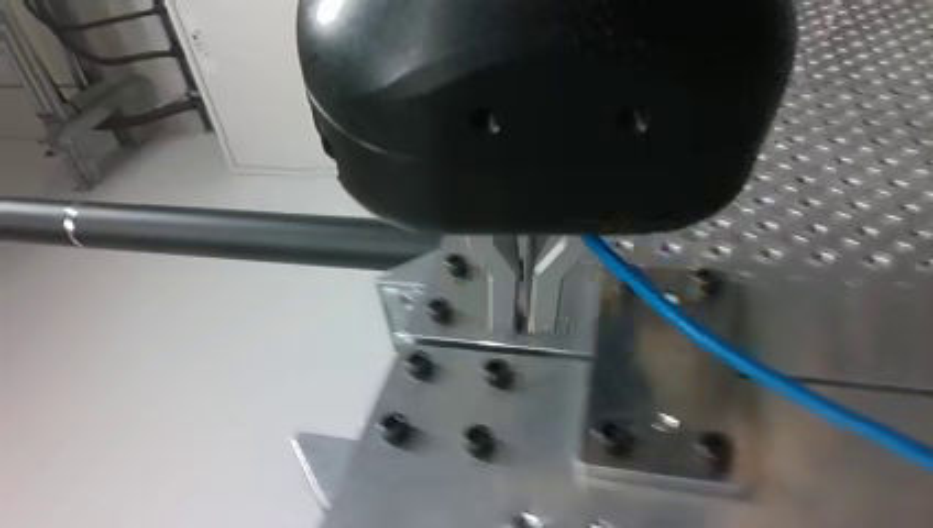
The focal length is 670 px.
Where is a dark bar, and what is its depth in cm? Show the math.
Location: (269, 236)
Endpoints: (217, 256), (220, 210)
Size in the image = sqrt((220 - 217)**2 + (256 - 210)**2) = 46 px
Physical size ~ 2.8 cm
Depth = focal length * physical size / size in the image = 670 * 2.8 / 46 = 40.8 cm
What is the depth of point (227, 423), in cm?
116.1
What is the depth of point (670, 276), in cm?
26.9
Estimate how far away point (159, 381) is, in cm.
124.7
